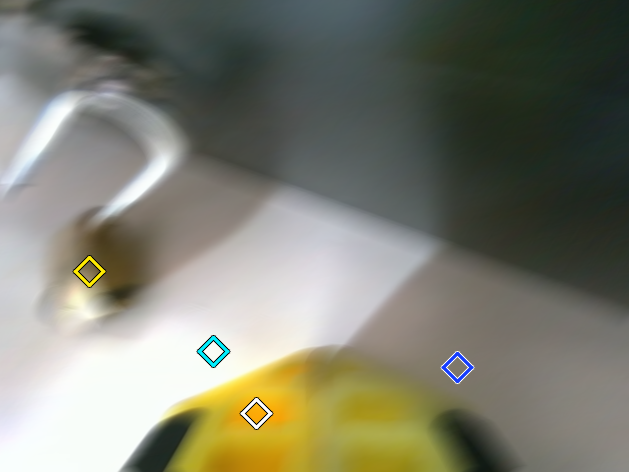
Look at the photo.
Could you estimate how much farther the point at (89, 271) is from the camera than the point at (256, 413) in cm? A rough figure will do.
3 centimetres
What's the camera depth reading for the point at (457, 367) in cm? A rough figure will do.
9 centimetres
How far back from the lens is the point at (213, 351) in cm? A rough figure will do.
11 centimetres
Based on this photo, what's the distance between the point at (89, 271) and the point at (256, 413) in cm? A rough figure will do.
7 centimetres
